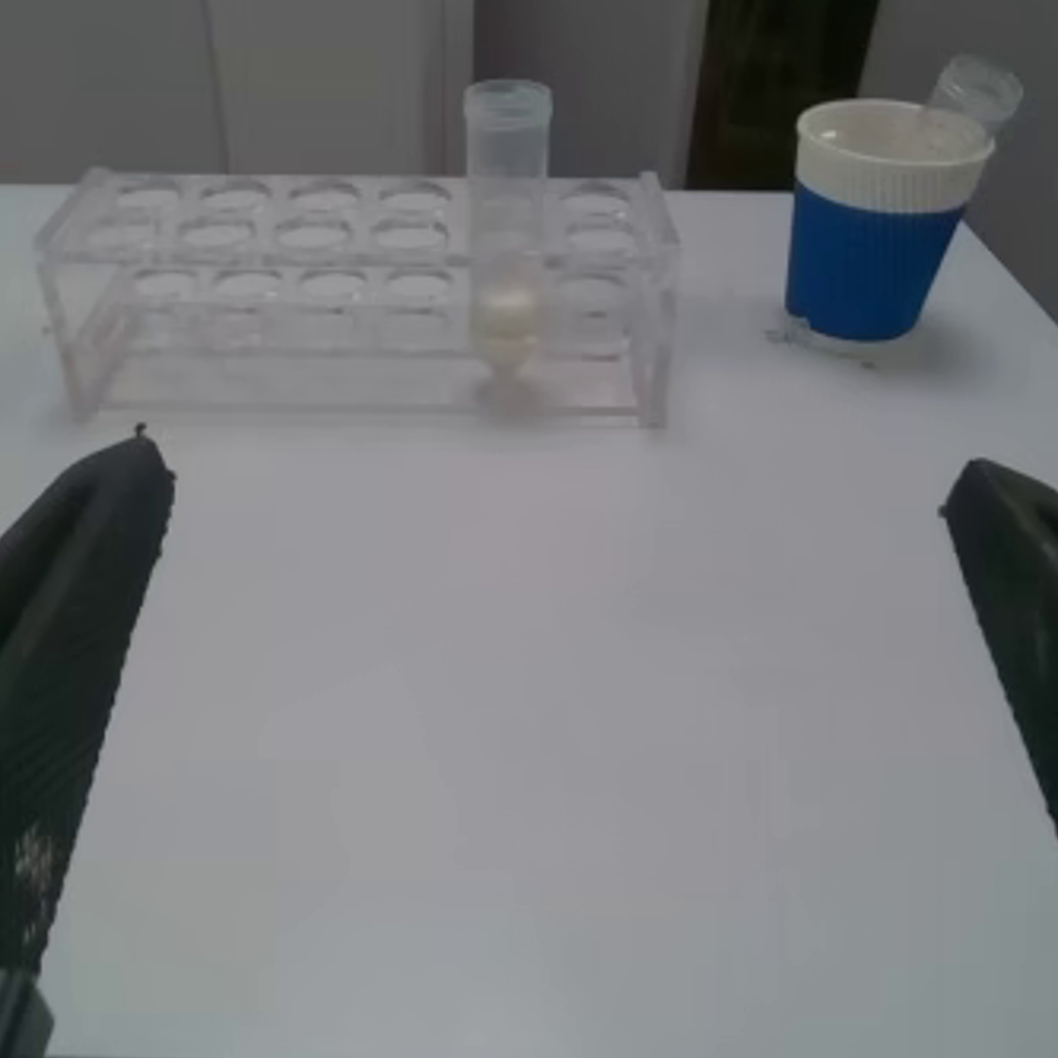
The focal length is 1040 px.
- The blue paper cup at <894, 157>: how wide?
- 0.063 m.
